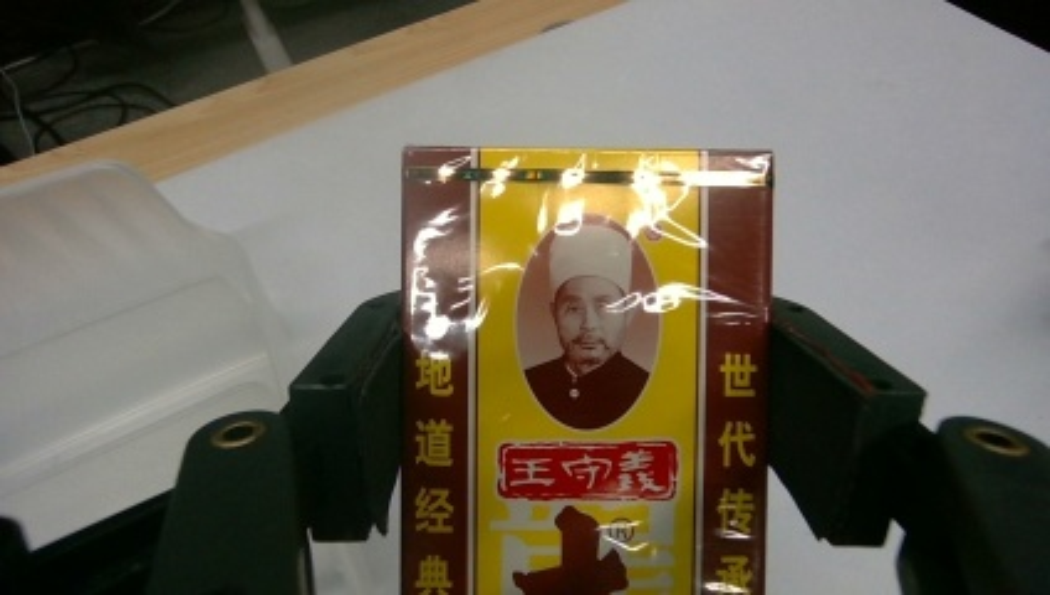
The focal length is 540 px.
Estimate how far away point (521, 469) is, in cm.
7.4
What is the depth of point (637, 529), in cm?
7.4
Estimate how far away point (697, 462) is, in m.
0.07
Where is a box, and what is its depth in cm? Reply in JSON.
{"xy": [585, 276], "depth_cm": 7.6}
